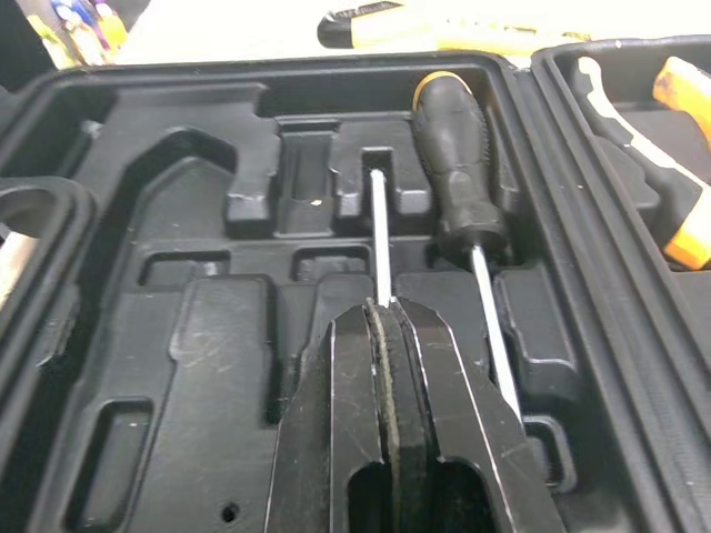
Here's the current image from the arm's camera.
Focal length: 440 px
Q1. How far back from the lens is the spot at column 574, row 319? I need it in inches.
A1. approx. 3.8 inches

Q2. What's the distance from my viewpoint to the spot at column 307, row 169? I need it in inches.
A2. approx. 6.0 inches

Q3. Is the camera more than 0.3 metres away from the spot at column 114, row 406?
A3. no

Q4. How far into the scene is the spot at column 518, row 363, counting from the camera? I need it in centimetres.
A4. approx. 9.6 centimetres

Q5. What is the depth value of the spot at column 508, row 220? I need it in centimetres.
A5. approx. 12.3 centimetres

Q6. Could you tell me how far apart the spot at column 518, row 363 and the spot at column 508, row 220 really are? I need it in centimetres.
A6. approx. 4.4 centimetres

